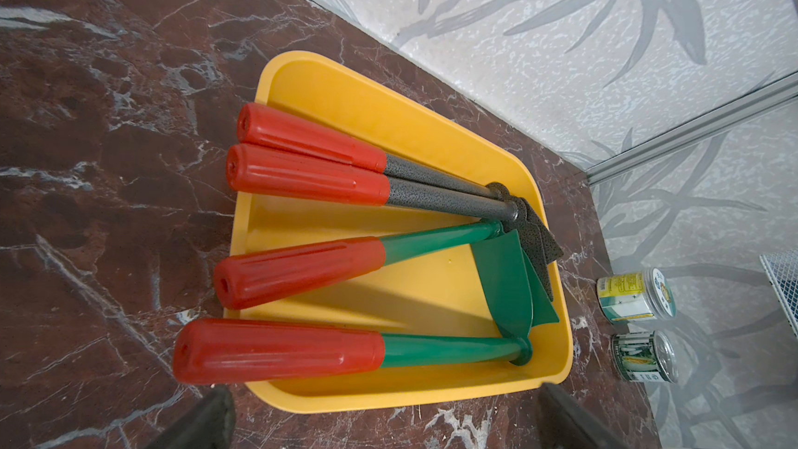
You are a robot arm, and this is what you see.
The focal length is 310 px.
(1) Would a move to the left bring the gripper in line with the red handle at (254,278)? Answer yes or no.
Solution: Yes.
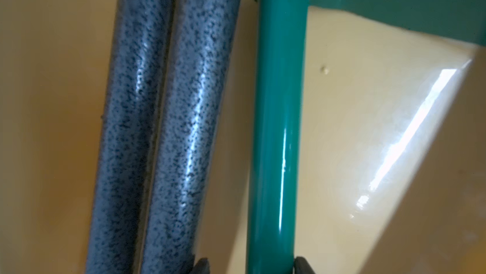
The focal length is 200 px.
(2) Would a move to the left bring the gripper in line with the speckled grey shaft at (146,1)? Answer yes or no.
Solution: Yes.
